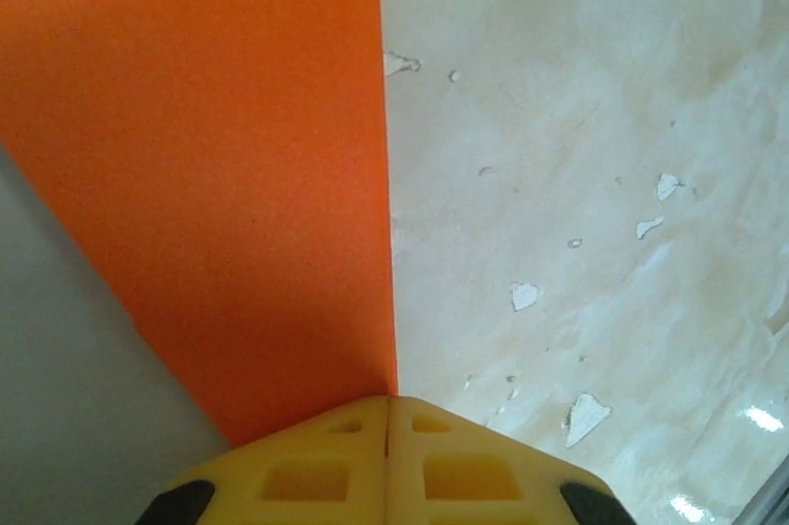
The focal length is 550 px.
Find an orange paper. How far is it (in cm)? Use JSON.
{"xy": [165, 48], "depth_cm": 6.2}
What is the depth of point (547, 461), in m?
0.070
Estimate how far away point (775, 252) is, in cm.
16.3
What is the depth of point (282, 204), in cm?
7.4
